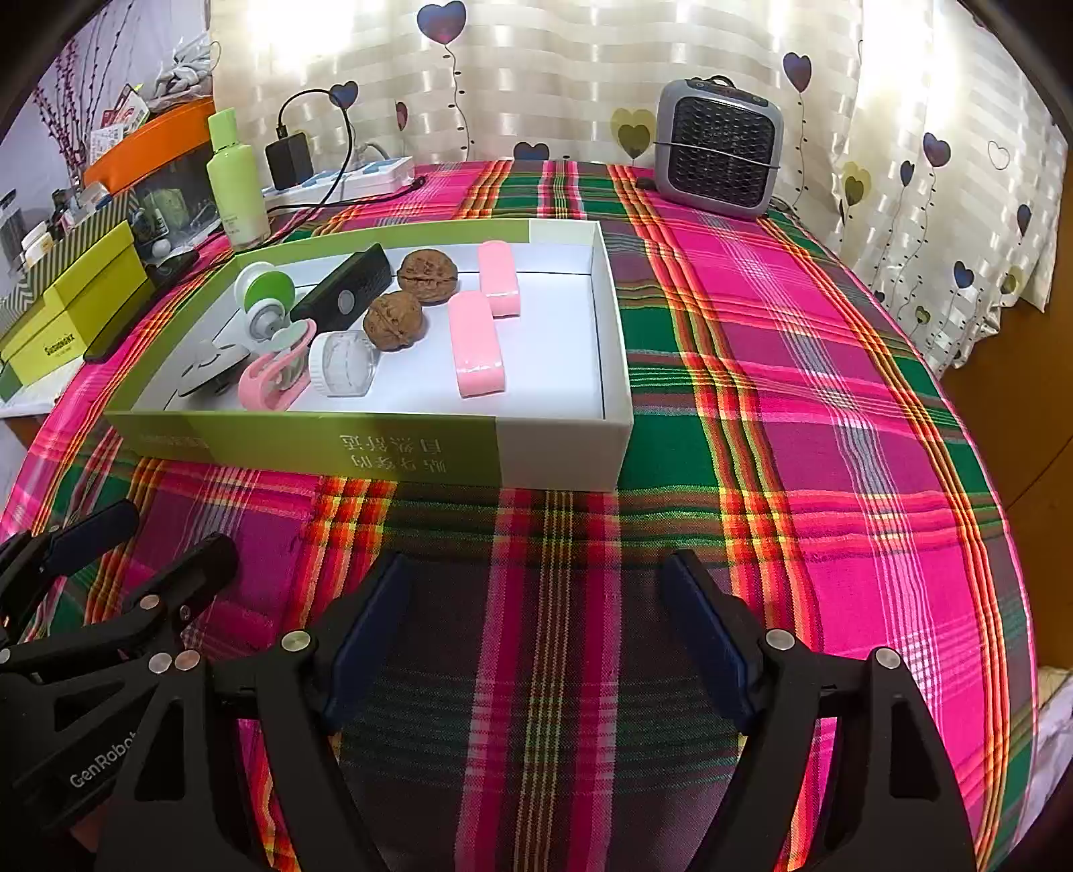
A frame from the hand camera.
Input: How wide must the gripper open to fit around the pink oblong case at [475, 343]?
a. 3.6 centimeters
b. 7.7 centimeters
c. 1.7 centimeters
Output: c.
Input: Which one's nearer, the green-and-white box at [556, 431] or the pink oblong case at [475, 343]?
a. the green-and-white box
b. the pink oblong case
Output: a.
